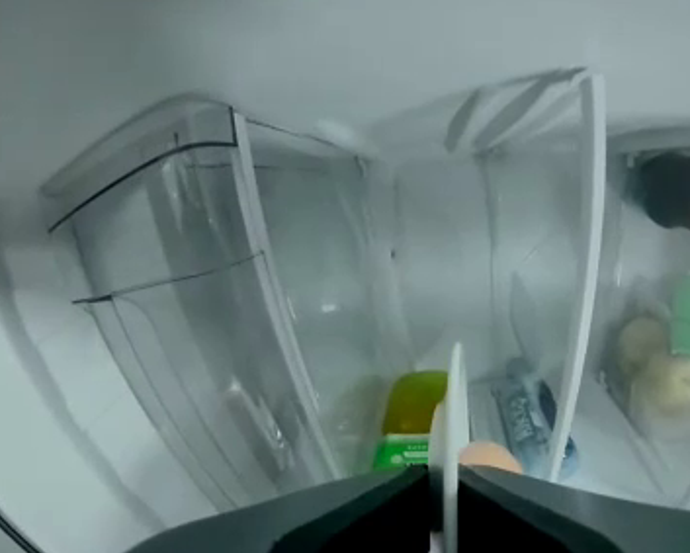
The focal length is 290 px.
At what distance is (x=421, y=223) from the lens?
1.315 ft

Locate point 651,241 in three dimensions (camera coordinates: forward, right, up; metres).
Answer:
(0.290, 0.444, 0.074)

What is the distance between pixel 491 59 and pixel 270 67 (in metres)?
0.085

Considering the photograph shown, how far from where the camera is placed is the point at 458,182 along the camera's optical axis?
0.370m

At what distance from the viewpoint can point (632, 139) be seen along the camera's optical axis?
8.85 inches

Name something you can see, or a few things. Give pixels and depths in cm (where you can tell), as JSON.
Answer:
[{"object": "egg", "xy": [489, 460]}, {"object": "plate", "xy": [448, 467], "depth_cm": 7.9}]

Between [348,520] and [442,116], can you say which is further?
[442,116]

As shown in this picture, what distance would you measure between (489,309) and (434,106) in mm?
327

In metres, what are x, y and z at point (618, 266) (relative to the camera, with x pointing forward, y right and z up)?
(0.322, 0.402, 0.030)

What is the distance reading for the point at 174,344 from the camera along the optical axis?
16.7 centimetres

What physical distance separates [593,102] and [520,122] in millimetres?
111

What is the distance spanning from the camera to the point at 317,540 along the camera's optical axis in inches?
2.09

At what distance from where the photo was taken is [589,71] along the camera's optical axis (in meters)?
0.093

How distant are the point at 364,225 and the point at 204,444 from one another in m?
0.300

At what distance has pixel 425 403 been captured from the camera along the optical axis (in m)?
0.335

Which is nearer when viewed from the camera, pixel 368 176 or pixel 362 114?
pixel 362 114

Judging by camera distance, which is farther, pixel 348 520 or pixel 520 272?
pixel 520 272

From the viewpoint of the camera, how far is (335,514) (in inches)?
2.48
